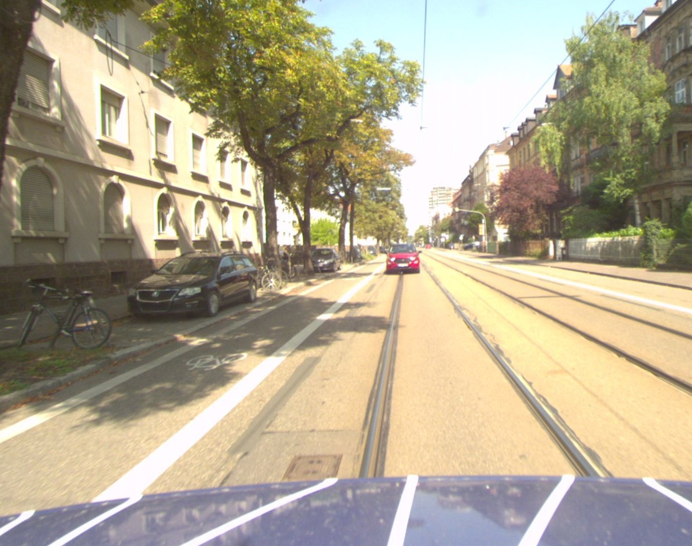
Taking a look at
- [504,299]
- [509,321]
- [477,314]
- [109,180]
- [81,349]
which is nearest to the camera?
[81,349]

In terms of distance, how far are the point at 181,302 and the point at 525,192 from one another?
1384 inches

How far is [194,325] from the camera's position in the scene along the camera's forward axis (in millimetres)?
10936

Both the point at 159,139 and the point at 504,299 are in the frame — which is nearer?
the point at 504,299

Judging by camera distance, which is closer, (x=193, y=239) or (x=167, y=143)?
(x=167, y=143)

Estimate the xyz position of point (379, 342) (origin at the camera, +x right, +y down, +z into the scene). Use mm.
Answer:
(648, 1165, 7934)

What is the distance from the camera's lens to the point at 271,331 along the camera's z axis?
9.83 metres

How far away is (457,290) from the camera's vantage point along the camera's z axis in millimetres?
15110

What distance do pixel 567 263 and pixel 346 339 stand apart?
22.4m

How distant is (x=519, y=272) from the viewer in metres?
21.6

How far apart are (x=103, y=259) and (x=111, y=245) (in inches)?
23.1

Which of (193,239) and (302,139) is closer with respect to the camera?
(302,139)

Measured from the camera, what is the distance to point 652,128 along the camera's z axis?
21.5m

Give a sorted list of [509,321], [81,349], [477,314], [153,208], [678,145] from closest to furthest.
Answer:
[81,349]
[509,321]
[477,314]
[153,208]
[678,145]

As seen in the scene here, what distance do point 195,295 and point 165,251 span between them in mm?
9119

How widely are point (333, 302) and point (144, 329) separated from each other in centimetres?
510

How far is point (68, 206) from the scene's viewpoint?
13922 millimetres

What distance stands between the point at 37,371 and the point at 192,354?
6.58ft

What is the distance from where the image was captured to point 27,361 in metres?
8.01

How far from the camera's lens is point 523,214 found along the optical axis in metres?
40.1

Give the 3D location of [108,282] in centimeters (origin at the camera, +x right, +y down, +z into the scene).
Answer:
(-712, 21, 1551)

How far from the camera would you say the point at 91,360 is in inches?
300

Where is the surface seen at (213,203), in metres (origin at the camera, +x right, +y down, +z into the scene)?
(-6.14, -3.43, 23.25)
